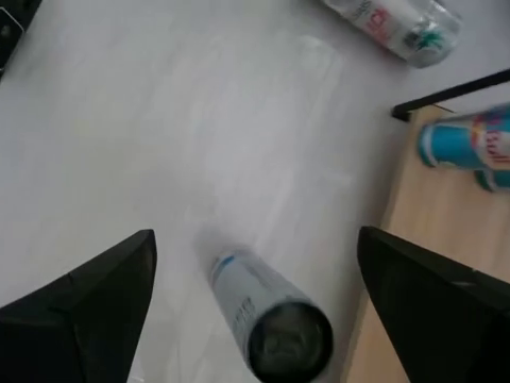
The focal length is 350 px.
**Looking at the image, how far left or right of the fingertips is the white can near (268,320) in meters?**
right 0.016 metres

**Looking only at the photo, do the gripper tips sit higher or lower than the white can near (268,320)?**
higher

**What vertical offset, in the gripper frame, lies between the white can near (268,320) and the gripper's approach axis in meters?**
down 0.086 metres

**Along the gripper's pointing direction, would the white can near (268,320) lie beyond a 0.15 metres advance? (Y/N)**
N

